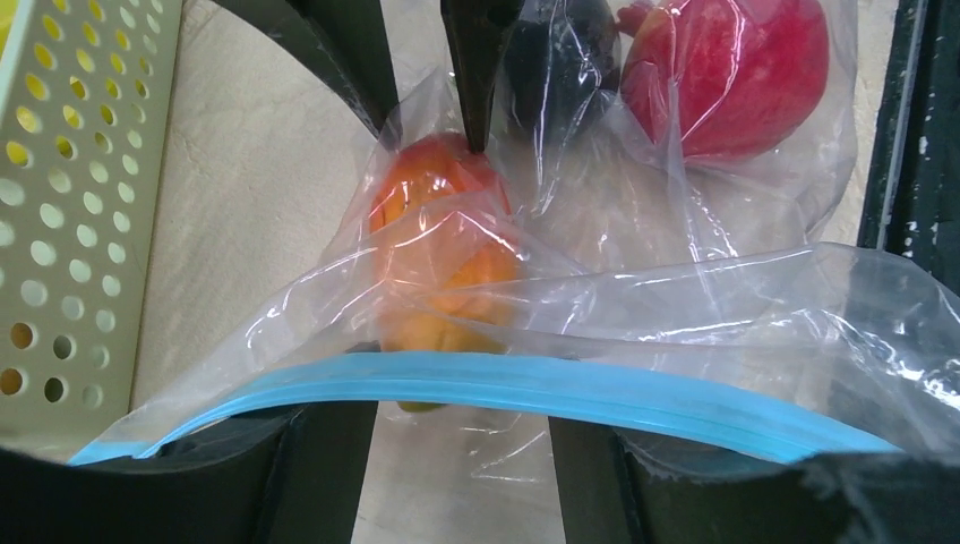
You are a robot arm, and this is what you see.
Prompt: Do you know how far the fingertips are from the dark aubergine?
Response: About 14.9 cm

Prompt: How far away along the pointing direction is the basket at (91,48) from the gripper fingertips?
Response: About 12.6 cm

Prompt: How big is the sideways gap from the hand to the red fruit at (742,50), and which way?
Response: Right by 9.6 cm

Prompt: need to line the fingers up with the basket, which way, left or right?
Response: Left

